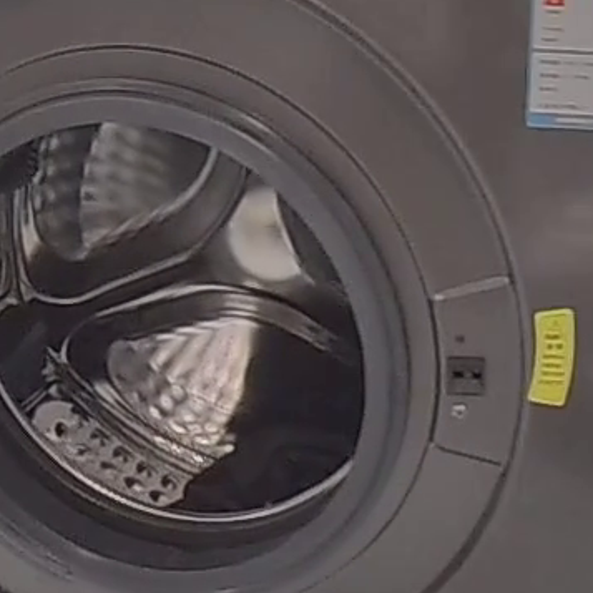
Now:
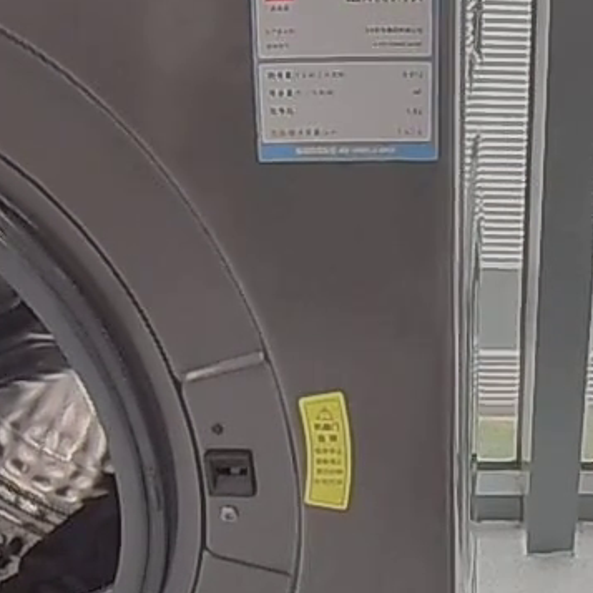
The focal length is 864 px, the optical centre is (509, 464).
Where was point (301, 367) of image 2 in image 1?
[539, 289]
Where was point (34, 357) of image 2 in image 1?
[201, 306]
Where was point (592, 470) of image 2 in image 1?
out of view
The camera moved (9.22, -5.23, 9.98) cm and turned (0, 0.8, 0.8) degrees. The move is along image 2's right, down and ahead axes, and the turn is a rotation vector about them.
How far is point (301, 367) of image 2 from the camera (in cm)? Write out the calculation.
Match in image 1: (539, 289)
Lens distortion: small
Corrected for the turn = (539, 289) rotated by (0, -0.8, -0.8) degrees = (524, 289)
Shift in x = 524 - 301 = 223 px
Pixels from centre = 524 - 509 = 15 px
Depth = (focal length * move right - pixels from centre * move ahead) / shift = (864 * 9.22 - 15 * 9.98) / 223 = (7966.08 - 149.7) / 223 = 7816.38 / 223 = 35.1 cm
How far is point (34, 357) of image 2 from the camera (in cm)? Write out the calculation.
Match in image 1: (201, 306)
Lens distortion: too large to triangulate
Depth by eye: about 64.8 cm
